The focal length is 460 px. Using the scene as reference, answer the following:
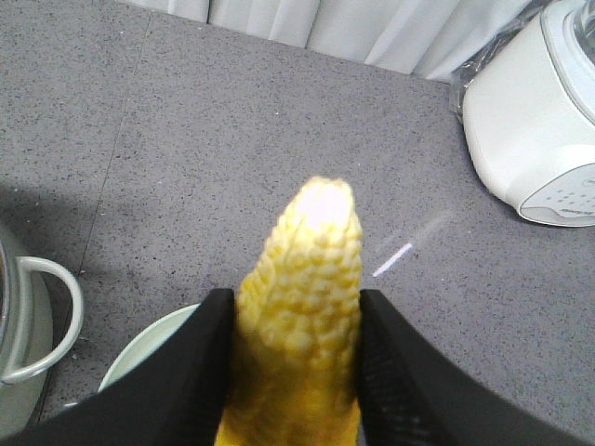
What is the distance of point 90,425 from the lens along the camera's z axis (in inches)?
2.42

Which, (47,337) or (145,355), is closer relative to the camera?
(47,337)

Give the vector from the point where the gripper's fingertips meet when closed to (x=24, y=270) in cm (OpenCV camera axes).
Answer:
(-16.4, 0.7, 15.9)

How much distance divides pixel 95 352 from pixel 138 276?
71mm

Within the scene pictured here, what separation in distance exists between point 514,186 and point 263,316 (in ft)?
1.614

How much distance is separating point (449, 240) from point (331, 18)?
1.001 ft

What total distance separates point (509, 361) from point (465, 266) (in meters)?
0.106

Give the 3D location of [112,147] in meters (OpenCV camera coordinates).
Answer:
(-0.186, -0.062, 0.466)

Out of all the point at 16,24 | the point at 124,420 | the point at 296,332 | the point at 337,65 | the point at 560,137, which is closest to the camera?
the point at 124,420

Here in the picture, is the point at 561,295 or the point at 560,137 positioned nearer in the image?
the point at 560,137

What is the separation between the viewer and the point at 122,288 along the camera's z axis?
40.9 centimetres

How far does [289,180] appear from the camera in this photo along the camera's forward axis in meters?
0.505

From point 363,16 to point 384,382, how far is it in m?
0.550

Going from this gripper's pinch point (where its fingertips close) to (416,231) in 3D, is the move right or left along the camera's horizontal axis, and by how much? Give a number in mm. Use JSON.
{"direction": "right", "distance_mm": 135}

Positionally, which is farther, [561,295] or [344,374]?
[561,295]

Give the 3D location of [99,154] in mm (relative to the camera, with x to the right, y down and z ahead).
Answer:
(-197, -54, 458)

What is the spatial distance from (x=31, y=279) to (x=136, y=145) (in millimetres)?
218

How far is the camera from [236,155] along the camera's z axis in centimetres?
50.1

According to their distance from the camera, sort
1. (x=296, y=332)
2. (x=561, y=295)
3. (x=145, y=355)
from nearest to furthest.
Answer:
(x=296, y=332) → (x=145, y=355) → (x=561, y=295)

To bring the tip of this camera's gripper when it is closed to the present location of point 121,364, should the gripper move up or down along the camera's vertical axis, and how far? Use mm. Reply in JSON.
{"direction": "down", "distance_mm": 93}

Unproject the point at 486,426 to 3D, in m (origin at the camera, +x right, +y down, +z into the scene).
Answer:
(0.026, 0.030, 0.063)

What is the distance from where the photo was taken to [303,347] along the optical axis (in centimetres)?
10.1

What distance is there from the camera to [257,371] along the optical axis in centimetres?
10.5

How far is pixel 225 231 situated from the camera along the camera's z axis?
458 mm

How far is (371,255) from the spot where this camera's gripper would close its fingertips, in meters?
0.380

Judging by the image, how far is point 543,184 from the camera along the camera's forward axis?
0.487 m

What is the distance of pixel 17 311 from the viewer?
0.881ft
